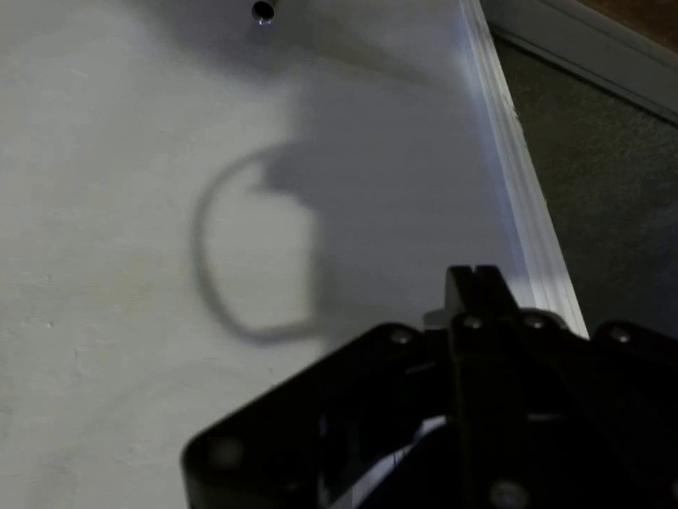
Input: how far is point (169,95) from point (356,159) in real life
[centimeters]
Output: Approximately 15.8 centimeters.
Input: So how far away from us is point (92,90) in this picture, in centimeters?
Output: Roughly 39.4 centimeters from the viewpoint.
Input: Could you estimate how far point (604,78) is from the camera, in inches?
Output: 58.4 inches.
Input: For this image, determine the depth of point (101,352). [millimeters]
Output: Estimated at 273 millimeters.
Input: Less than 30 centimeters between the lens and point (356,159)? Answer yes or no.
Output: no
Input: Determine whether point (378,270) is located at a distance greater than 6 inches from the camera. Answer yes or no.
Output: yes
